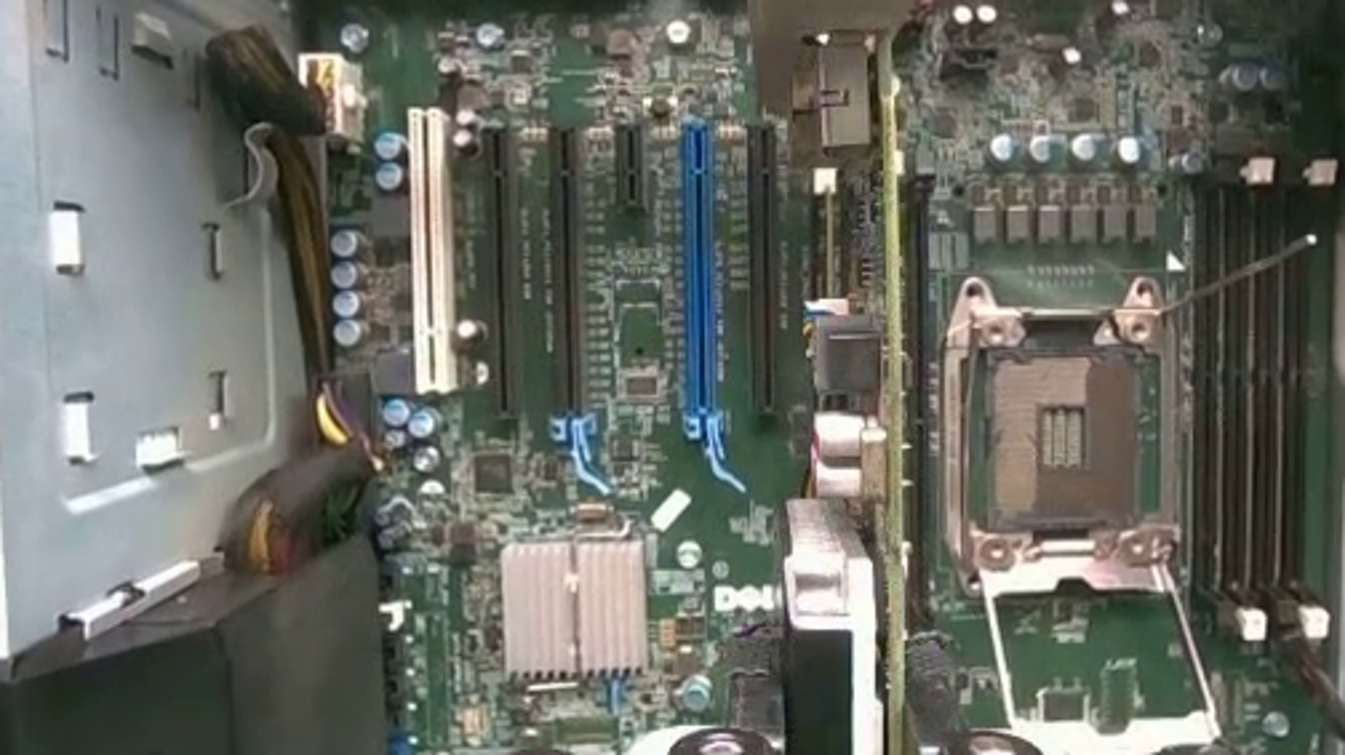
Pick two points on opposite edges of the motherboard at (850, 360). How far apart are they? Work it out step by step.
True span: about 31.1 cm
Opposite edges: (363, 374), (1326, 348)
Span in the image = sqrt((1326 - 363)^2 + (374 - 348)^2) = 963 px
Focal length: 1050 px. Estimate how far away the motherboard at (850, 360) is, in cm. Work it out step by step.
Depth = focal length * true span / span in the image = 1050 * 31.1 / 963 = 33.9 cm
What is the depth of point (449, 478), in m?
0.33
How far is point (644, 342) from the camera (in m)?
0.33
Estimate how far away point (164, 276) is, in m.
0.25
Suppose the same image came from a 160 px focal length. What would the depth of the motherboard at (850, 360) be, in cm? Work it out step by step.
Depth = focal length * true span / span in the image = 160 * 31.1 / 963 = 5.2 cm
